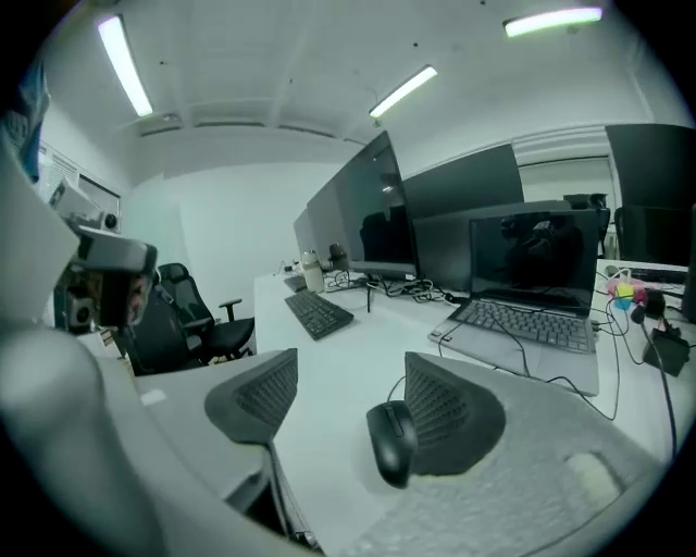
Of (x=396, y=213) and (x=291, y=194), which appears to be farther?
(x=291, y=194)

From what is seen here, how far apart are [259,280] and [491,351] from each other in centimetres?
183.2

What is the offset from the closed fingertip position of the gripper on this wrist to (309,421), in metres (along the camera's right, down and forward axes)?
(-0.048, 0.156, 0.076)

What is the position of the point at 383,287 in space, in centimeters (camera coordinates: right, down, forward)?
(14.1, 5.7, 65.5)

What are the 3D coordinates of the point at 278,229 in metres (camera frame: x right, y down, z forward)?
(-1.067, -0.686, 2.361)

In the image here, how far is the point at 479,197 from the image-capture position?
0.458 meters

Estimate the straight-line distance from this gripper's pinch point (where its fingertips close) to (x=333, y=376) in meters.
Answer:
0.209

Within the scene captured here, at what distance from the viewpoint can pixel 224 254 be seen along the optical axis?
6.386 feet

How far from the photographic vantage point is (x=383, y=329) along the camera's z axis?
0.386 metres

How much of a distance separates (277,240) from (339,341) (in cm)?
233.6

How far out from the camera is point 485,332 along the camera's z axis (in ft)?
0.833

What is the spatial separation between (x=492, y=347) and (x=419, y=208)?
623mm

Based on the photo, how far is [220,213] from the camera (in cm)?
189.5

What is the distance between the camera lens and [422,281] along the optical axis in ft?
1.856

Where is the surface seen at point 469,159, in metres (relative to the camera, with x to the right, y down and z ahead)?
(0.434, -0.411, 0.439)

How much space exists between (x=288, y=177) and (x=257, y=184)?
53.7cm

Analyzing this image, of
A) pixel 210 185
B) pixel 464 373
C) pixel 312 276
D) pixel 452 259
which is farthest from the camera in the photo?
pixel 210 185

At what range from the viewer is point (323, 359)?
31.7cm

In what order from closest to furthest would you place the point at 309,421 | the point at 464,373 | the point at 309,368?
the point at 464,373 → the point at 309,421 → the point at 309,368

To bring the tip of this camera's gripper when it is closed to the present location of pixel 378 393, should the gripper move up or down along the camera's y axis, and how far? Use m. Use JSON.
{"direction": "down", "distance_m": 0.128}

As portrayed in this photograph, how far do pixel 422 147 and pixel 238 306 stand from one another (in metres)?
4.222

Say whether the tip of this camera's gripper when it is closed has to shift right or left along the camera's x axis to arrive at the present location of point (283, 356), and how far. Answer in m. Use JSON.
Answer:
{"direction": "left", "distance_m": 0.034}

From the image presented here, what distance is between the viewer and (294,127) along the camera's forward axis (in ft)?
8.140

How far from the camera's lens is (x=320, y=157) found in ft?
8.941

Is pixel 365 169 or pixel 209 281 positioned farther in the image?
pixel 209 281

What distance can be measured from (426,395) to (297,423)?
0.693ft

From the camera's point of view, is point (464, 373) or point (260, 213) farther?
point (260, 213)
